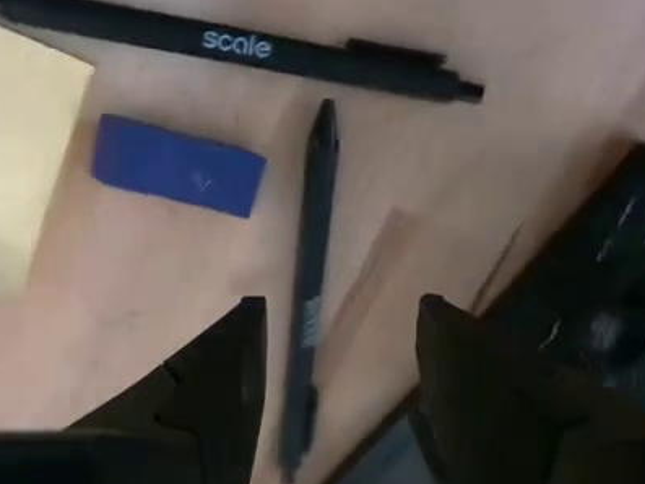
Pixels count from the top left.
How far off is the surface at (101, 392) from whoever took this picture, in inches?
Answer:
7.3 in
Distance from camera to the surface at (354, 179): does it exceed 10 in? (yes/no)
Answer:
no
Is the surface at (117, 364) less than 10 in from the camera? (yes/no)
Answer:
yes
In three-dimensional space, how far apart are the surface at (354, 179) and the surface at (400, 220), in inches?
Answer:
0.8 in
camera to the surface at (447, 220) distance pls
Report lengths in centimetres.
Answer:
17.7 cm
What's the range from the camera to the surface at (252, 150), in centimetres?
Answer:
16.1 cm
